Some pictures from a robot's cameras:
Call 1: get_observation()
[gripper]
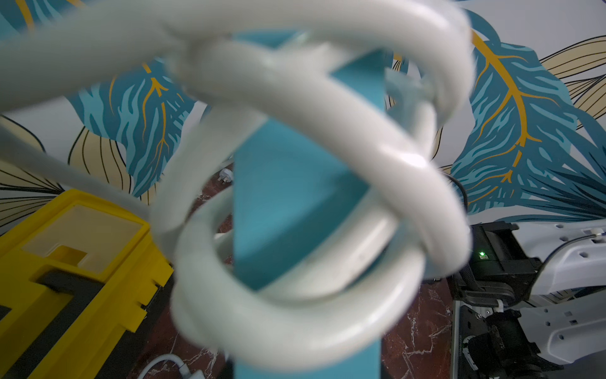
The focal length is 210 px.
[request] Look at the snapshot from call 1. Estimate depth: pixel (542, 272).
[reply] Maybe 234 millimeters.
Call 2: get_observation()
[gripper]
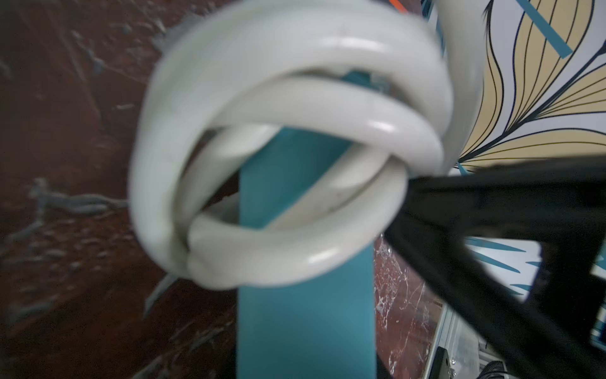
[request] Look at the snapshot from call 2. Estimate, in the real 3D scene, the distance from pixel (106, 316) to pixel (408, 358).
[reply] 277 millimeters or so.
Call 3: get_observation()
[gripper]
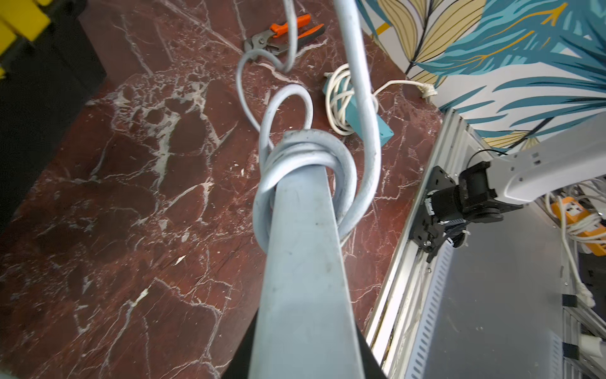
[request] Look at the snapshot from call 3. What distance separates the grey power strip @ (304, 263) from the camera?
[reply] 72 millimeters, roughly.
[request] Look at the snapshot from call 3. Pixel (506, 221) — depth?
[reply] Looks like 570 millimeters.
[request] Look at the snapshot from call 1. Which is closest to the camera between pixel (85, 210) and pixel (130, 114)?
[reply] The nearer one is pixel (85, 210).
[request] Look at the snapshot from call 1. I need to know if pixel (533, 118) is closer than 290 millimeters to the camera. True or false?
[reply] False.
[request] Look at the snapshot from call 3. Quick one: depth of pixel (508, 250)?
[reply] Looks like 542 millimeters.
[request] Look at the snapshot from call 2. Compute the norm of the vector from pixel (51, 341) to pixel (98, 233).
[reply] roughly 29 millimeters
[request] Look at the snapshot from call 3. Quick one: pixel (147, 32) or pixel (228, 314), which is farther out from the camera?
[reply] pixel (147, 32)
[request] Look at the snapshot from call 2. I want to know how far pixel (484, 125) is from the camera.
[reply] 348 millimeters.
